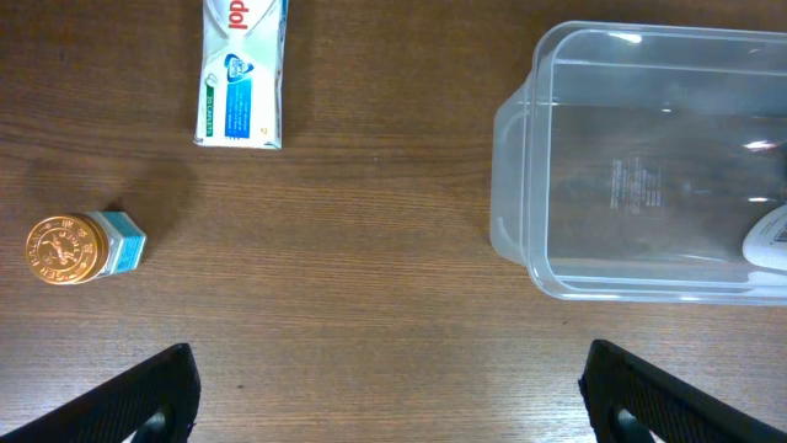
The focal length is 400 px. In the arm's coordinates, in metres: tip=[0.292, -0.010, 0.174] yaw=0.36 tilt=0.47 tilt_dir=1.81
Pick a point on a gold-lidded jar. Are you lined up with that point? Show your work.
Gold-lidded jar: at (67, 246)
Spot straight below the gripper: (376, 273)
Gap right in the picture ≈ -0.170 m
Gap up in the picture ≈ 0.020 m
Picture right, in the arm's axes = (cos(yaw), sin(yaw)) = (cos(0.36), sin(0.36)) = (0.936, 0.352)
Picture up, in the arm's axes = (-sin(yaw), cos(yaw)) = (-0.352, 0.936)
Move = gap right × picture right + gap up × picture up = -0.170 × (0.936, 0.352) + 0.020 × (-0.352, 0.936) = (-0.166, -0.041) m
New position = tip + move = (0.292, -0.010) + (-0.166, -0.041) = (0.126, -0.051) m
Length of the move = √((-0.166)² + (-0.041)²) = 0.171 m
Lined up (within 0.02 m)? 0.171 ≥ 0.02, so no
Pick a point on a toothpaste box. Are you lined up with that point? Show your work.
Toothpaste box: at (239, 115)
Spot straight below the gripper: (376, 273)
Gap right in the picture ≈ -0.085 m
Gap up in the picture ≈ 0.099 m
Picture right, in the arm's axes = (cos(yaw), sin(yaw)) = (cos(0.36), sin(0.36)) = (0.936, 0.352)
Picture up, in the arm's axes = (-sin(yaw), cos(yaw)) = (-0.352, 0.936)
Move = gap right × picture right + gap up × picture up = -0.085 × (0.936, 0.352) + 0.099 × (-0.352, 0.936) = (-0.114, 0.063) m
New position = tip + move = (0.292, -0.010) + (-0.114, 0.063) = (0.178, 0.053) m
Length of the move = √((-0.114)² + 0.063²) = 0.130 m
Lined up (within 0.02 m)? 0.130 ≥ 0.02, so no
